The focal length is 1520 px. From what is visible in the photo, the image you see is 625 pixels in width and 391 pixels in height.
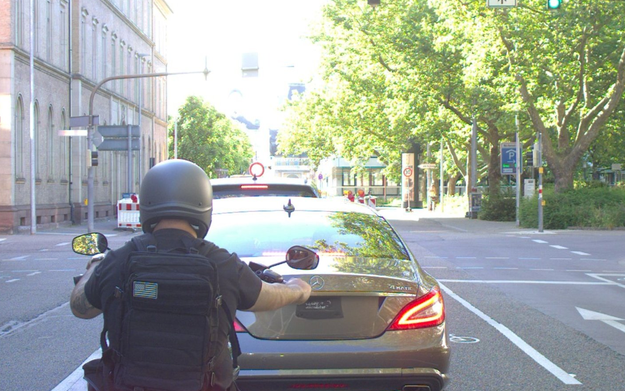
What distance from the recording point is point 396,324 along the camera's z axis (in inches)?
339

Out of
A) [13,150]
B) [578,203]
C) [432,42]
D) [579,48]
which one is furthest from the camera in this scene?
[432,42]

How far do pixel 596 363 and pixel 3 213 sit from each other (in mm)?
37103

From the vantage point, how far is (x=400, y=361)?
8.54m

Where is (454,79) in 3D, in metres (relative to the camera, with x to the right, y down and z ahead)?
(6.72, -5.44, 72.08)

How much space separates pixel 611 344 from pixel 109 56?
53481mm

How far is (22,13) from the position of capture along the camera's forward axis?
4831cm

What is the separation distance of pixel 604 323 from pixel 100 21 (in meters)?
48.6

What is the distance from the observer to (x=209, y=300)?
487cm

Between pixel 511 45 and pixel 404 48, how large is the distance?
15.5 meters

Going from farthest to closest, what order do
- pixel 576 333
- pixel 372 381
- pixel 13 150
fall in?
pixel 13 150
pixel 576 333
pixel 372 381

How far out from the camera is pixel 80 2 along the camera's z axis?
5977 cm

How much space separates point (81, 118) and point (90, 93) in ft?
4.36

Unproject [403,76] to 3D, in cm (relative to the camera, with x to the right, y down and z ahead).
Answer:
(452, -589, 7555)

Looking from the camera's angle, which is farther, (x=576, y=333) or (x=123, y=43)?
(x=123, y=43)

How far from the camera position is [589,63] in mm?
54450

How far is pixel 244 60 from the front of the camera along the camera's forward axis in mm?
52151

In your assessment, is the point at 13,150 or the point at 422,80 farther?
the point at 422,80

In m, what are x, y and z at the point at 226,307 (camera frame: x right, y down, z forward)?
(-0.28, 0.37, 4.98)

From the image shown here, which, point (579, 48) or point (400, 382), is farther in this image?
point (579, 48)

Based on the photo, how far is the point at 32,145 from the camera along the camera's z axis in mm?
50629

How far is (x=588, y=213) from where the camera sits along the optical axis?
5435 centimetres

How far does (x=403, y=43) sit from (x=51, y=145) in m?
26.7
